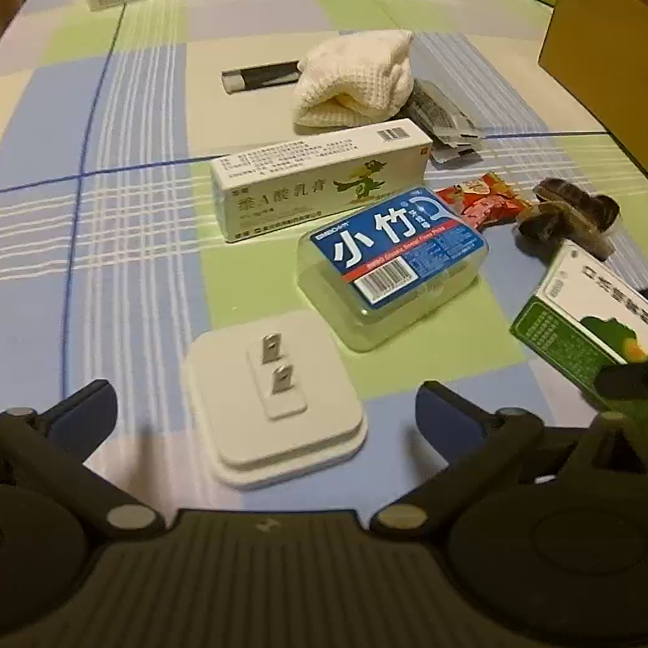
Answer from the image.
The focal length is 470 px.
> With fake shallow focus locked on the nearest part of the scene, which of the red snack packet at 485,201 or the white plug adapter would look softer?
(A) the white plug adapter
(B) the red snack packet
(B)
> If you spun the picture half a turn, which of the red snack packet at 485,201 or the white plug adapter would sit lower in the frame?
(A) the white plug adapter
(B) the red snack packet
(B)
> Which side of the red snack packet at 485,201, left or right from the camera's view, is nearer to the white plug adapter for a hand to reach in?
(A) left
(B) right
(A)
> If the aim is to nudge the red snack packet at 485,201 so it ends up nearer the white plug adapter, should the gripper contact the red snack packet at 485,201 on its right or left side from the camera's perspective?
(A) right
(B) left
(A)
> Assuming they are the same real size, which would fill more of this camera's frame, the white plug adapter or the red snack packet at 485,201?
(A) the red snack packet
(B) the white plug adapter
(B)
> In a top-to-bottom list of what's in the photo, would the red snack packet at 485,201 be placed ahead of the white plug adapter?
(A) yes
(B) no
(A)
